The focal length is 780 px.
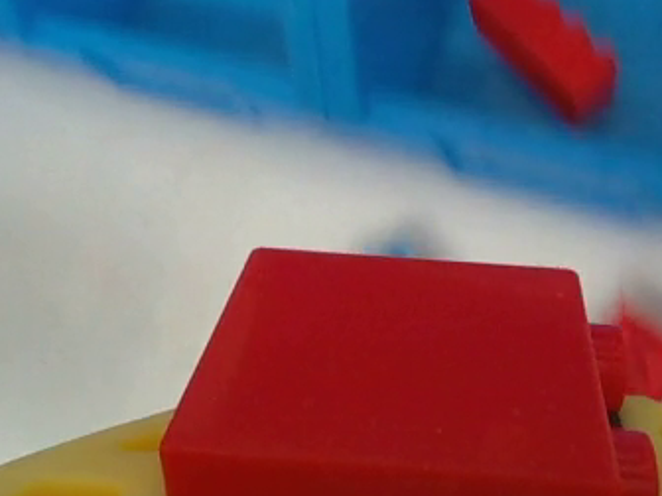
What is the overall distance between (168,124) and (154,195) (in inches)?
1.32

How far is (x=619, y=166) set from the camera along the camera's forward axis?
237 mm

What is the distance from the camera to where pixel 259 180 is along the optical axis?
13.24 inches

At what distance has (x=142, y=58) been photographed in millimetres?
301

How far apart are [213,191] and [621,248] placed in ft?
0.563

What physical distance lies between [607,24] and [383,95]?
10.4cm

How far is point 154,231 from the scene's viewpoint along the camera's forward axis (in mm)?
347

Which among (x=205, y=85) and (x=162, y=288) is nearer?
(x=205, y=85)

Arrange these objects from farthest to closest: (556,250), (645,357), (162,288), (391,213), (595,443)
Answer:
(162,288), (391,213), (556,250), (645,357), (595,443)

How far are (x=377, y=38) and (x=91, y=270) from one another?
17.4 centimetres

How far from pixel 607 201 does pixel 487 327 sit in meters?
0.210

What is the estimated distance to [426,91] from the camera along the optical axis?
0.305m

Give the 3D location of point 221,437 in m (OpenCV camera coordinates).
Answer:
(-0.009, 0.015, 0.064)

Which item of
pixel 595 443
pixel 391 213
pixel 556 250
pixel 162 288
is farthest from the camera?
pixel 162 288

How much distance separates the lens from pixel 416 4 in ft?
0.900

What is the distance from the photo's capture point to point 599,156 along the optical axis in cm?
23.9

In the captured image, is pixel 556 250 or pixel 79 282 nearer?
pixel 556 250

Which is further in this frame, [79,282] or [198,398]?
[79,282]

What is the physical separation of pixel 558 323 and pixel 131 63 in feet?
0.887

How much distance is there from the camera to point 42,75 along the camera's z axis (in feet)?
1.270

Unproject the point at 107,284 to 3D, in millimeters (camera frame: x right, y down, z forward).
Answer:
(-96, 15, 349)

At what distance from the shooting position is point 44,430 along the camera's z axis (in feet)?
1.126

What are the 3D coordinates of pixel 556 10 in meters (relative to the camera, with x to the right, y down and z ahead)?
(0.083, -0.088, 0.273)
